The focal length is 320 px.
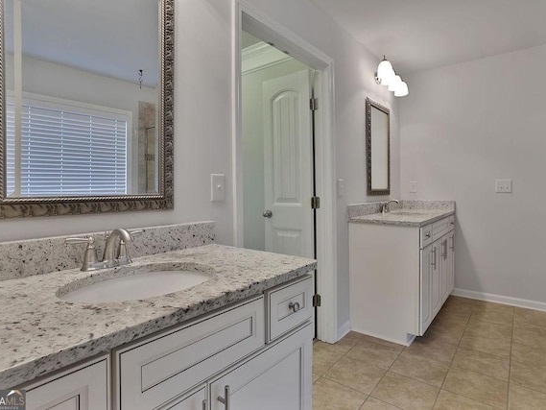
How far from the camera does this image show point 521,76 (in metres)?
2.82

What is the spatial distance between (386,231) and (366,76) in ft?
4.43

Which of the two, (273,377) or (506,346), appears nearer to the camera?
(273,377)

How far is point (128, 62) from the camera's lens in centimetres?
114

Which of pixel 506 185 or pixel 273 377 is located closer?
pixel 273 377

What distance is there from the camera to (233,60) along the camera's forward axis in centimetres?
150

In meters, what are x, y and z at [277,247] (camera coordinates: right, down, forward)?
(0.04, 0.33, 2.53)

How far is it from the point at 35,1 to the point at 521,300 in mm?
3794

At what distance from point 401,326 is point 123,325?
6.88 feet

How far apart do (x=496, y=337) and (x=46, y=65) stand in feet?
9.70

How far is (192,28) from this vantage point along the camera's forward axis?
4.34 ft

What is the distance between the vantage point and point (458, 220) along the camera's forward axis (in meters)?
3.15

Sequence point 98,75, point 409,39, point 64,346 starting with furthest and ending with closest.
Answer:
point 409,39
point 98,75
point 64,346

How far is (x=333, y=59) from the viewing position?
2.26 meters

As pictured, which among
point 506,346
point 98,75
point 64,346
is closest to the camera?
point 64,346

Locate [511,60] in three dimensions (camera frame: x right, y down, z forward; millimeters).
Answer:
(2114, -1274, 2858)

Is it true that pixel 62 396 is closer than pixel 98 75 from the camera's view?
Yes

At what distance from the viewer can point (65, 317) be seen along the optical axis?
0.62 m

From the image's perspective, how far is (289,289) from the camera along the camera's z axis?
98 centimetres

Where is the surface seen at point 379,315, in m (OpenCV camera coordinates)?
(0.77, 0.80, 2.32)

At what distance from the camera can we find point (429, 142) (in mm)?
3271

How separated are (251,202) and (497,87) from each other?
2454mm

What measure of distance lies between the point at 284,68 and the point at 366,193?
1.21m
